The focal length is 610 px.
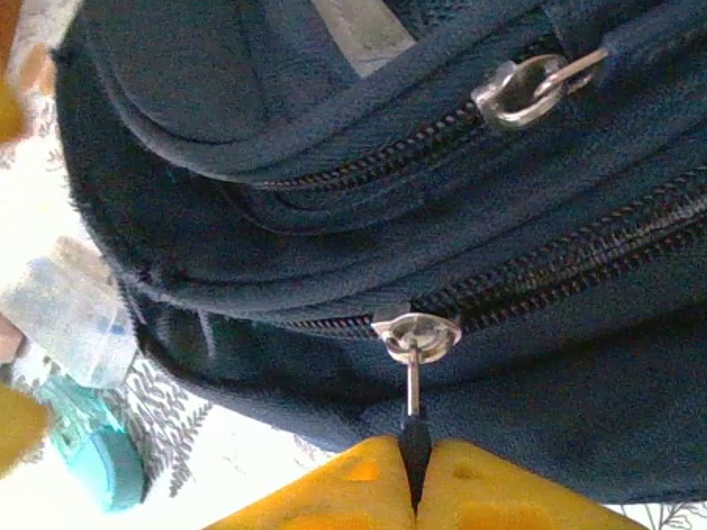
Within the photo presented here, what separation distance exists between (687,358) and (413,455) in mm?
53

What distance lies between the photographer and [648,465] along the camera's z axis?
106 millimetres

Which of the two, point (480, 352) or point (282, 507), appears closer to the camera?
point (282, 507)

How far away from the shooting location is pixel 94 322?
12.34 inches

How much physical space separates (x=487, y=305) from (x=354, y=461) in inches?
1.18

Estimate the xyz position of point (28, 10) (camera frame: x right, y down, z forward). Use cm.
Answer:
(-25.9, -20.4, 50.0)

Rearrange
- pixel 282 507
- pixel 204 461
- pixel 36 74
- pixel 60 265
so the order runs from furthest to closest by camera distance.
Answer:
pixel 36 74, pixel 60 265, pixel 204 461, pixel 282 507

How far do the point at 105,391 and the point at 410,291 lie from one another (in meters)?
0.252

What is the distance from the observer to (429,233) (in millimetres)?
89

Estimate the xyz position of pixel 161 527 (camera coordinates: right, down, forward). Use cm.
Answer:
(-7.7, 10.7, 25.8)

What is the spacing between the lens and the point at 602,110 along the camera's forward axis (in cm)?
8.1

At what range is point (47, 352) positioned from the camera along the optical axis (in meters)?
0.330

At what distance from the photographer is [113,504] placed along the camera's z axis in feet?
0.862

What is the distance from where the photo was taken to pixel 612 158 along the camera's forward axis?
8.1 centimetres

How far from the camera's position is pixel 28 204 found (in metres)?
0.407

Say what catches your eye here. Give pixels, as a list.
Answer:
- backpack [560, 8]

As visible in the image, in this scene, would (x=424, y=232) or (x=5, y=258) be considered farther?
(x=5, y=258)

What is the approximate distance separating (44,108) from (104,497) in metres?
0.285
